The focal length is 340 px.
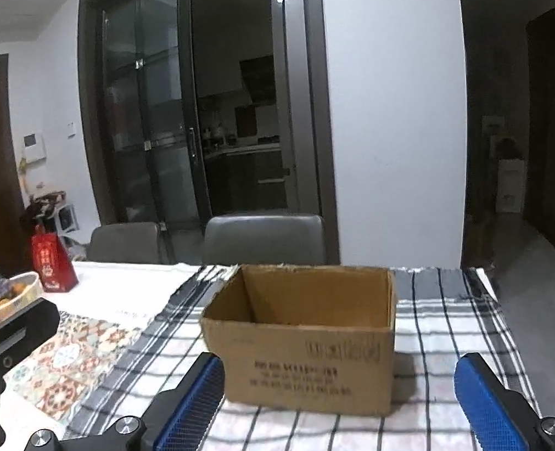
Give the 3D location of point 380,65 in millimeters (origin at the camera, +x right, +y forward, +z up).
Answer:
(400, 1269, 685)

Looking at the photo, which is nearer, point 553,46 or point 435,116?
point 435,116

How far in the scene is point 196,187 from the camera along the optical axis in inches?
73.02

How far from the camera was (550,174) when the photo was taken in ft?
7.292

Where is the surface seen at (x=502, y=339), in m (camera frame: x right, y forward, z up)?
(0.369, 0.449, -0.186)

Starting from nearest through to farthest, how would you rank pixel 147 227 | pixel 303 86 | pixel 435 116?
pixel 147 227 < pixel 435 116 < pixel 303 86

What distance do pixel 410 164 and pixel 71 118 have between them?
2.084m

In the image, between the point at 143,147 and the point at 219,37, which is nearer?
the point at 143,147

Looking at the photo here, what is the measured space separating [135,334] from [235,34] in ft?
12.086

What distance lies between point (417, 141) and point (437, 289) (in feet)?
2.927

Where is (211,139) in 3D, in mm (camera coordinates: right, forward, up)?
(-810, 3939, 1029)

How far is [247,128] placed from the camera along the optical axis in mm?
3923

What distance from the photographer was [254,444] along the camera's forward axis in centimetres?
36.5

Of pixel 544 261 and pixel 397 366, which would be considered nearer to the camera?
pixel 397 366

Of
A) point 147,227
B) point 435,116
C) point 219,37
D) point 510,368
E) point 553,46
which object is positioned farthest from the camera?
point 219,37

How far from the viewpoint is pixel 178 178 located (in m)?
1.907

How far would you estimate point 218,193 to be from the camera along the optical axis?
12.437ft

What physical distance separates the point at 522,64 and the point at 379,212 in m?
2.705

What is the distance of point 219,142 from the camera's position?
13.067ft

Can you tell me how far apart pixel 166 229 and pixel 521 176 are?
3.255 metres

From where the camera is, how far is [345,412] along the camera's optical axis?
1.249 ft

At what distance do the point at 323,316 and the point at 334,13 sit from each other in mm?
1309

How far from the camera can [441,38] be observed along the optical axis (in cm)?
114.0
